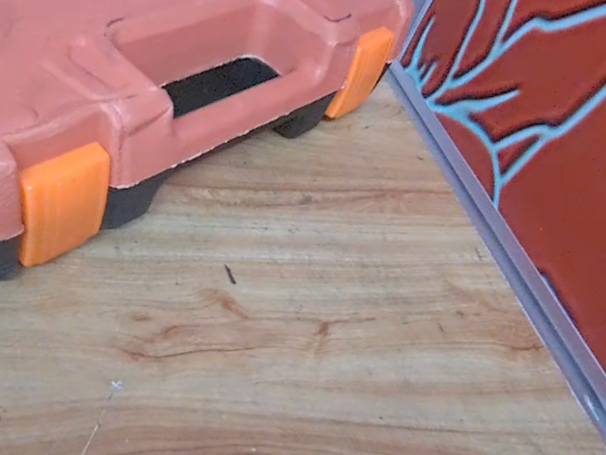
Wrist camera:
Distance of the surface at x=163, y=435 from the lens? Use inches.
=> Looks like 7.3 inches.
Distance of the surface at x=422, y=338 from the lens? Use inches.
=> Looks like 10.2 inches.
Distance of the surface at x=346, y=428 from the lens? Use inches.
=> Looks like 8.5 inches.
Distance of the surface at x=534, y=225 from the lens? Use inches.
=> Looks like 16.2 inches.
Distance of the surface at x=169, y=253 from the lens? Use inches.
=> Looks like 9.4 inches.
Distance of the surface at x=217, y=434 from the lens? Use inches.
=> Looks like 7.6 inches.
